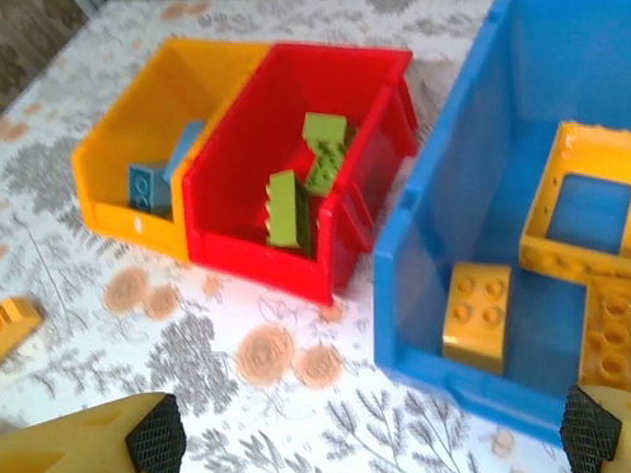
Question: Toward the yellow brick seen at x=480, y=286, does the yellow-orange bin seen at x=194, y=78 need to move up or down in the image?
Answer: down

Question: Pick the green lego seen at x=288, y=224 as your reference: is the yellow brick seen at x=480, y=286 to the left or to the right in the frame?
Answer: right

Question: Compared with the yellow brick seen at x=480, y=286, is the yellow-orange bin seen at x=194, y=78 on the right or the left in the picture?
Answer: left

